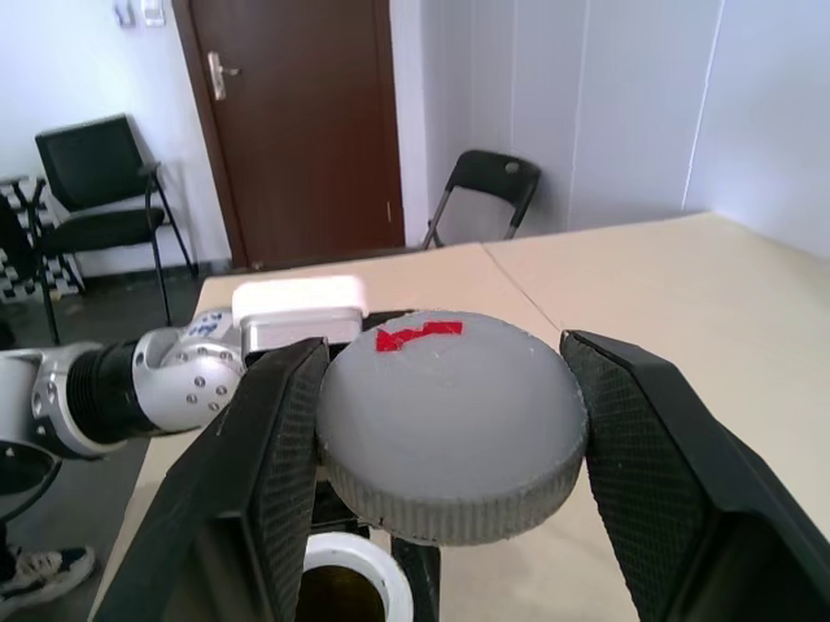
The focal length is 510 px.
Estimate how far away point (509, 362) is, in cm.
9.3
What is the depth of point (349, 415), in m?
0.087
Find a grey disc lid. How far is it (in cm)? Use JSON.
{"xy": [454, 434], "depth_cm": 8.1}
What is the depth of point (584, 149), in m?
1.098
